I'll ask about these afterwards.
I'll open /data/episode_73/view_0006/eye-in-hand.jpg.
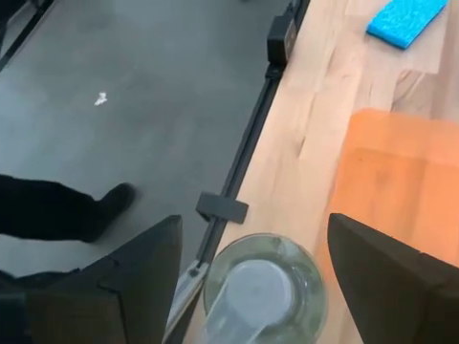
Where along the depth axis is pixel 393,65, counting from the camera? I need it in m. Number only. 0.424
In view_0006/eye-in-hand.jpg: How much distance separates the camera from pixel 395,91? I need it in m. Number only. 0.407
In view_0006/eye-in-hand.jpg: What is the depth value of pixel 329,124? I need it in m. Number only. 0.404
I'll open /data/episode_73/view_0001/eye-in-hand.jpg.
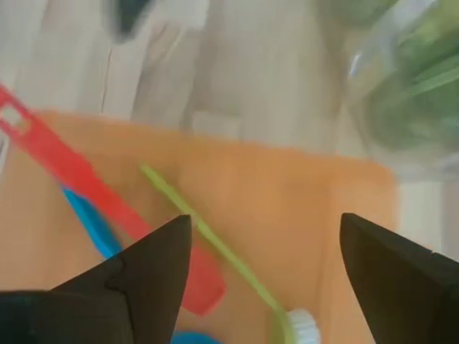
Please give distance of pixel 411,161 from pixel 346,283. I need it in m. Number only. 0.131
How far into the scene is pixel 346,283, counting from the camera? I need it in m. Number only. 0.263
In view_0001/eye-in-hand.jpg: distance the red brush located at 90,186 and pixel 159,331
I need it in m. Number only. 0.153
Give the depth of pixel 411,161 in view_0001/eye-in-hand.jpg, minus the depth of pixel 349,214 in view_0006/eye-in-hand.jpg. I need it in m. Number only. -0.065
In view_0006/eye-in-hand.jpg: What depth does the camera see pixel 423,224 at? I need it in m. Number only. 0.336
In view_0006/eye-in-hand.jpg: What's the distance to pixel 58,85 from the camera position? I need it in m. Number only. 1.763
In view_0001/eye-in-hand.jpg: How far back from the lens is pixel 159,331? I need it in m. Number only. 0.074
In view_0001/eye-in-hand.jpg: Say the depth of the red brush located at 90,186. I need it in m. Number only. 0.205
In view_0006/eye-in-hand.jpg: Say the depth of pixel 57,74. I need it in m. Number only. 1.801
